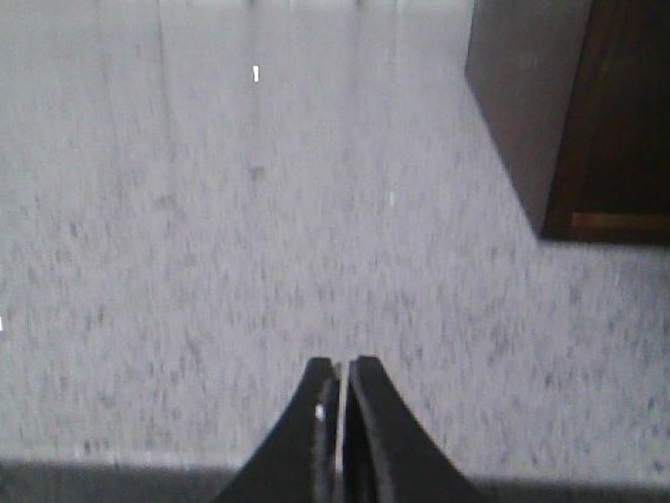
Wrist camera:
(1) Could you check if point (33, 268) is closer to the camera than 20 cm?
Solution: no
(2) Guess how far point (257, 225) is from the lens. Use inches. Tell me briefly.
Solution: The range from the camera to point (257, 225) is 11.2 in.
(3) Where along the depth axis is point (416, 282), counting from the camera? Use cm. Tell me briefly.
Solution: Point (416, 282) has a depth from the camera of 24.6 cm.
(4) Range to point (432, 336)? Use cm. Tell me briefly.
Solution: Measured from the camera, point (432, 336) is 22.0 cm away.
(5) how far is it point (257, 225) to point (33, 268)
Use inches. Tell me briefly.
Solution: The Euclidean distance from point (257, 225) to point (33, 268) measures 3.7 in.
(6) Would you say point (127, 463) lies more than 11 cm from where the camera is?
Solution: yes
